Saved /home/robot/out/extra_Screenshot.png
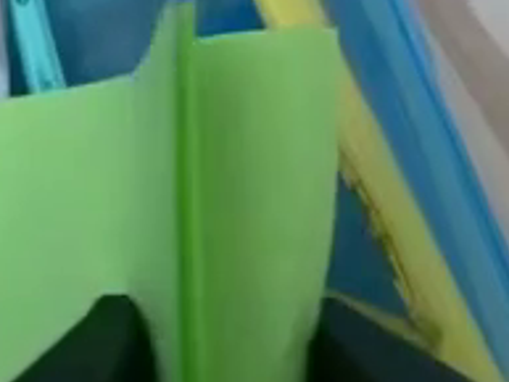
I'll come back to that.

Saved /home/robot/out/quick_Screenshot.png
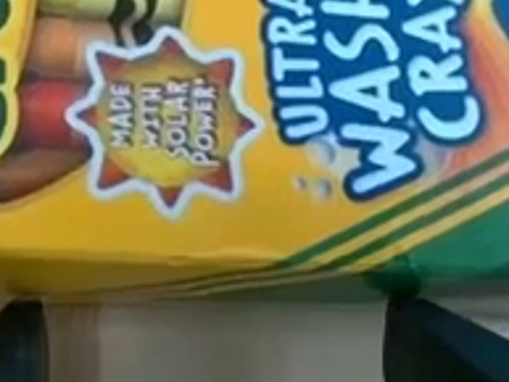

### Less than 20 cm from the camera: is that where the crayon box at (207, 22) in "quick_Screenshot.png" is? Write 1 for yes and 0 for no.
1

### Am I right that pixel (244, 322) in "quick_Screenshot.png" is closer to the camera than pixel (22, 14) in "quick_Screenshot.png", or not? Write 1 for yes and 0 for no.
0

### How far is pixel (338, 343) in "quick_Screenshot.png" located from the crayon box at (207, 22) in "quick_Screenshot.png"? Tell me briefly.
They're about 5.3 cm apart.

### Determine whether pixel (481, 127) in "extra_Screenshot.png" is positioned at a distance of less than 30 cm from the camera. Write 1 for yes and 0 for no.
1

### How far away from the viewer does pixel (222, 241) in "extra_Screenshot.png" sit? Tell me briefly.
9.1 cm from the camera.

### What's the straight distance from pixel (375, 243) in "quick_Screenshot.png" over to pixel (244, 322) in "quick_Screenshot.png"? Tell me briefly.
approx 2.9 cm

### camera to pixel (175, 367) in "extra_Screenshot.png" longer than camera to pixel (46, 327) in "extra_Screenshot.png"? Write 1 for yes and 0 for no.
0

